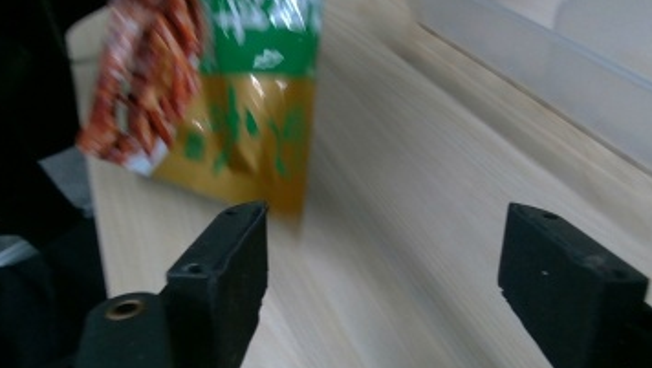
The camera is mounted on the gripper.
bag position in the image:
(233, 79)
